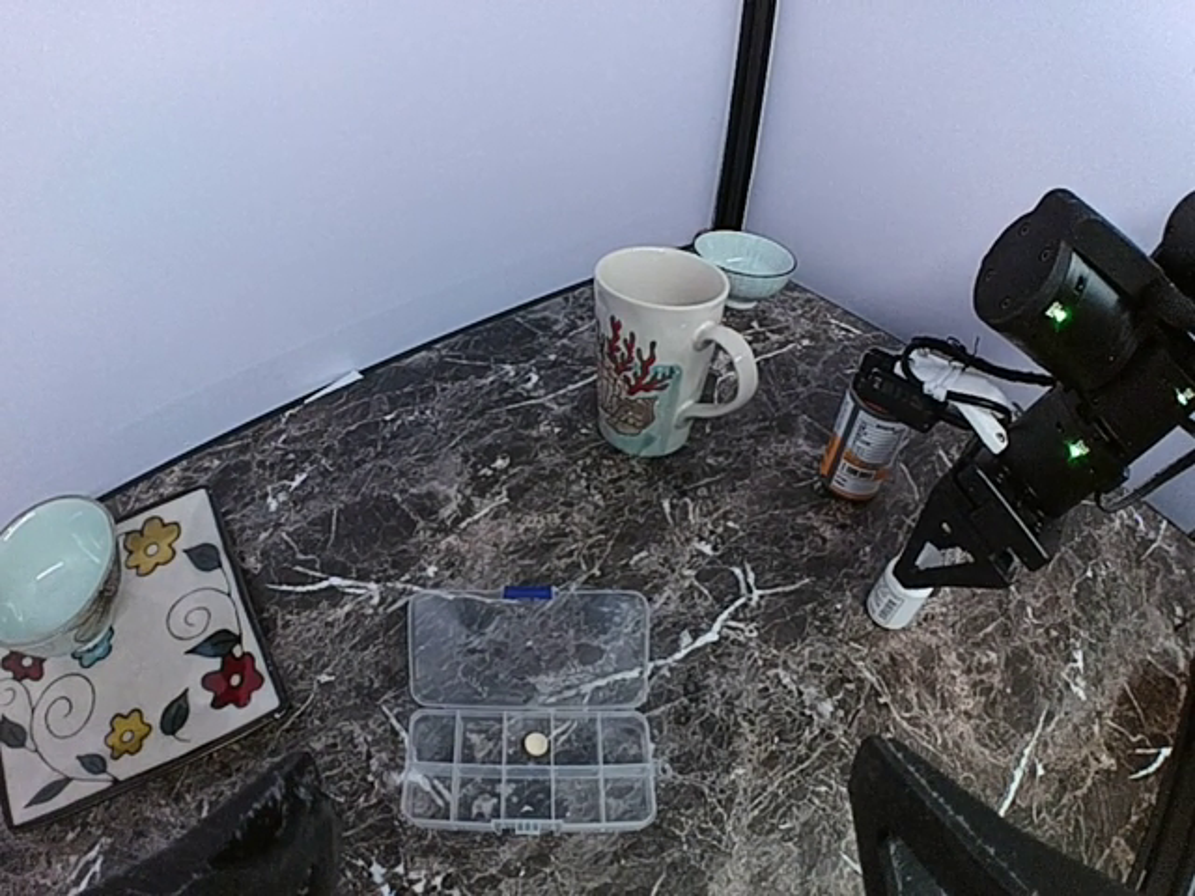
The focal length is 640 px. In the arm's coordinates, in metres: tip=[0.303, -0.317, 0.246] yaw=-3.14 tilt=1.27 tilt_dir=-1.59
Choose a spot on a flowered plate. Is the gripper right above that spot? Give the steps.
Flowered plate: at (176, 682)
Going straight down, the gripper lands: below the image
Offset right in the image ≈ -0.238 m
Offset up in the image ≈ 0.110 m
Image right, in the arm's axes = (cos(yaw), sin(yaw)) = (cos(-3.14), sin(-3.14)) = (-1.000, -0.002)
Image up, in the arm's axes = (-sin(yaw), cos(yaw)) = (0.002, -1.000)
Move = offset right × image right + offset up × image up = -0.238 × (-1.000, -0.002) + 0.110 × (0.002, -1.000) = (0.238, -0.110) m
New position = tip + move = (0.303, -0.317) + (0.238, -0.110) = (0.541, -0.427) m
Distance to move = √(0.238² + (-0.110)²) = 0.262 m
Lined up (within 0.02 m)? 0.262 ≥ 0.02, so no
